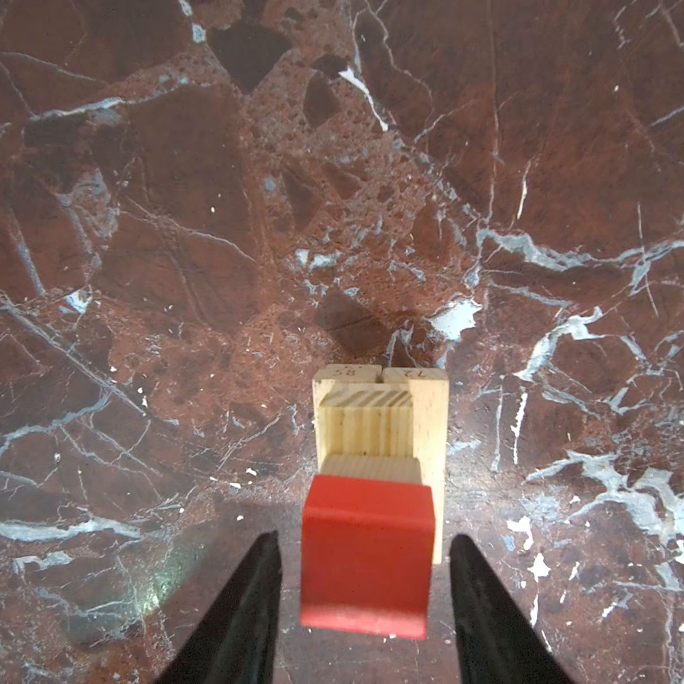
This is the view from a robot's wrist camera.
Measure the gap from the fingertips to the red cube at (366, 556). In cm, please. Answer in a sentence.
From the end effector fingertips to the red cube at (366, 556) it is 0.8 cm.
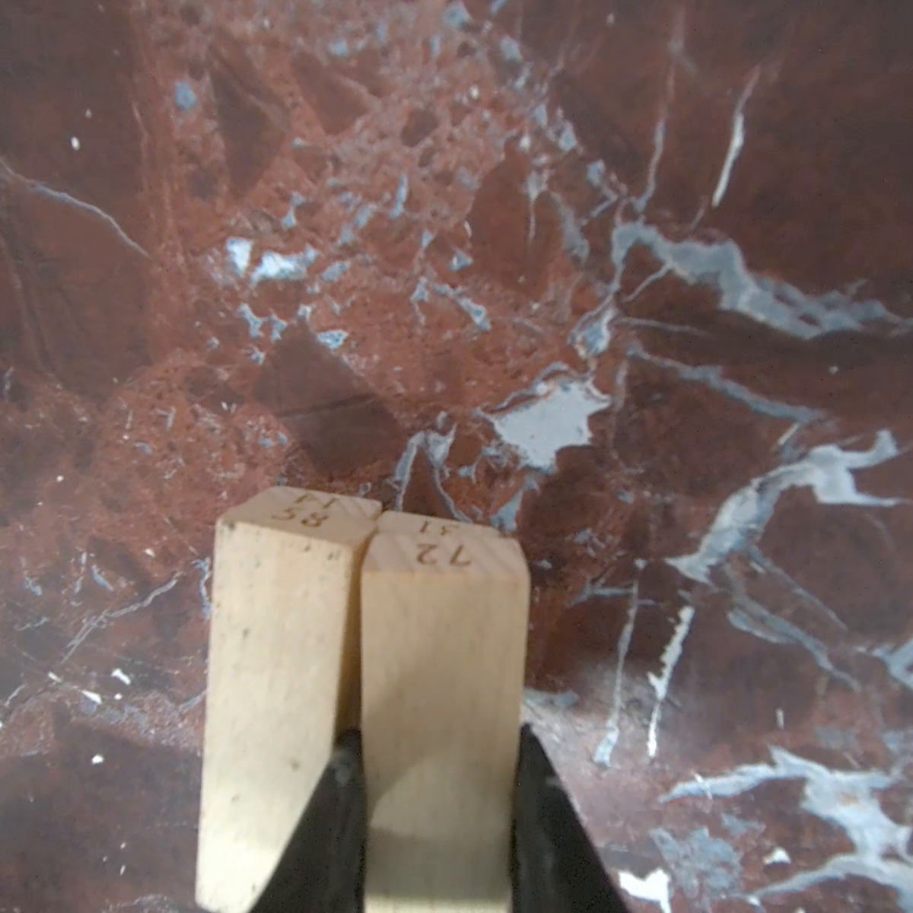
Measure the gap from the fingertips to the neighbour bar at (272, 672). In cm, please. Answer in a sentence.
From the end effector fingertips to the neighbour bar at (272, 672) it is 3.2 cm.
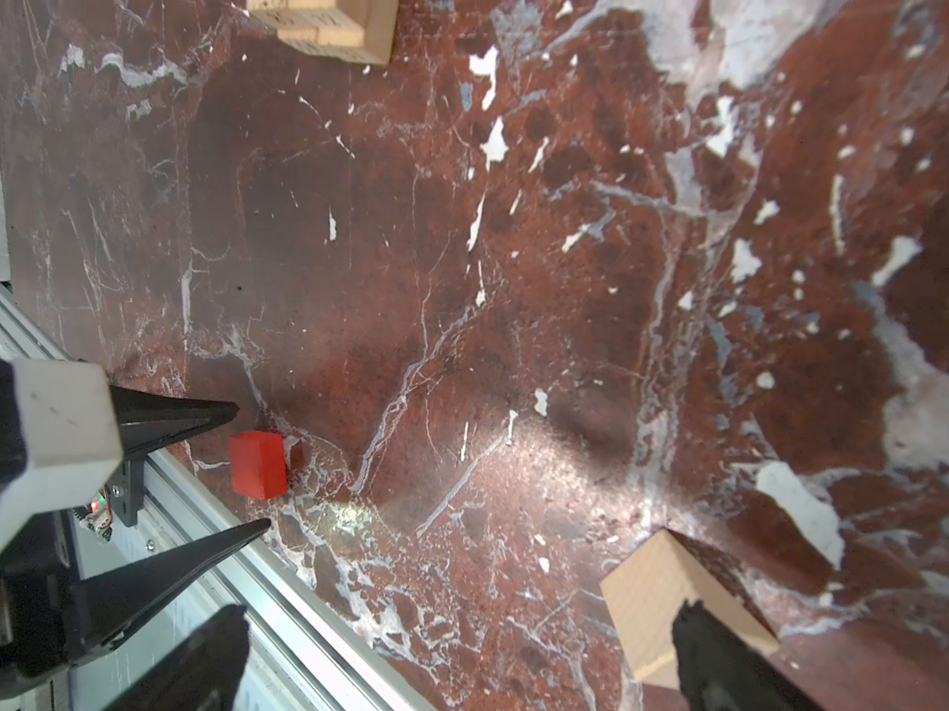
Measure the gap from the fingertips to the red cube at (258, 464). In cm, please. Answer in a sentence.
From the end effector fingertips to the red cube at (258, 464) it is 16.6 cm.
